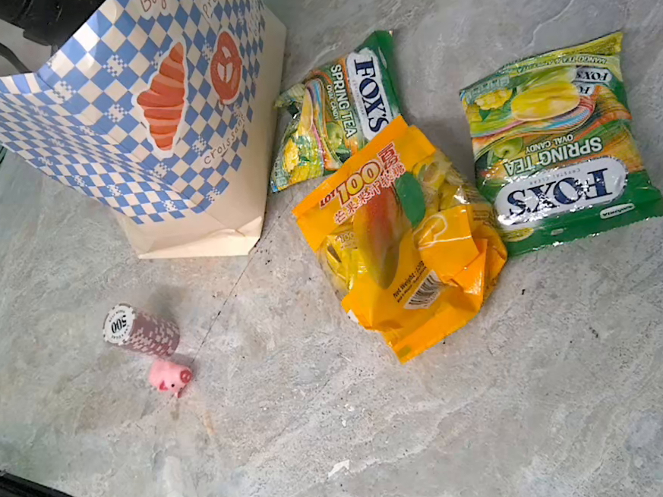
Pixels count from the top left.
- Find the depth of the spot at pixel (463, 98). [cm] Roughly is fine.
- 48 centimeters
- Find the depth of the spot at pixel (585, 399). [cm] Roughly is fine.
- 38 centimeters
- Find the depth of the spot at pixel (544, 318). [cm] Roughly is fine.
- 41 centimeters
- Find the depth of the spot at pixel (143, 320). [cm] Roughly is fine.
- 50 centimeters
- Find the depth of the spot at pixel (348, 335). [cm] Roughly is fine.
- 47 centimeters
- Find the depth of the spot at pixel (319, 296). [cm] Roughly is fine.
- 50 centimeters
- From where this photo was taken, how far away is the spot at pixel (80, 21), in cm? Roughly is fine.
- 39 centimeters
